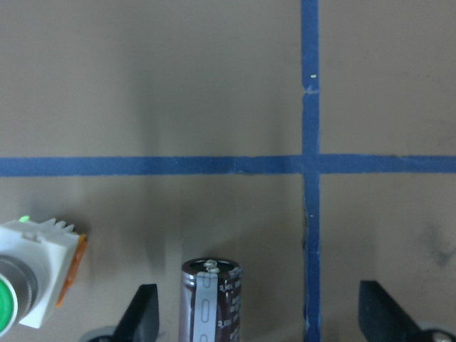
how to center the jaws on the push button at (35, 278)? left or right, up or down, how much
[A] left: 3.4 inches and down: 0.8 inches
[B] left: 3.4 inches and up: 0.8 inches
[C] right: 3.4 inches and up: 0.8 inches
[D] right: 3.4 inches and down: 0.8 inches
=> [B]
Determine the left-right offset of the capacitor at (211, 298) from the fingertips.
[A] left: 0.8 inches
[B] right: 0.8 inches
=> [A]
